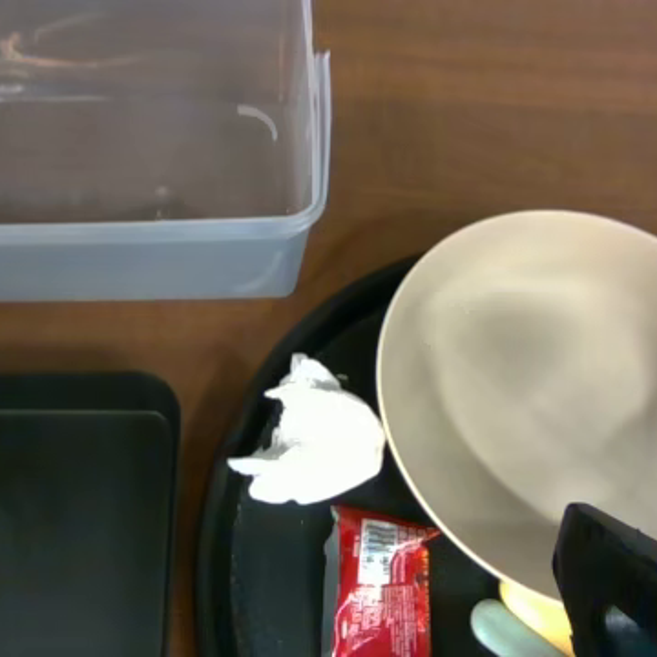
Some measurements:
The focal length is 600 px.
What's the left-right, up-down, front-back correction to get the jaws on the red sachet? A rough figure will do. 5 centimeters to the right / 16 centimeters down / 13 centimeters forward
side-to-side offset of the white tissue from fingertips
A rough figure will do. 2 centimeters to the right
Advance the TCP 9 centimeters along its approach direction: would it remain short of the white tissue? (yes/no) yes
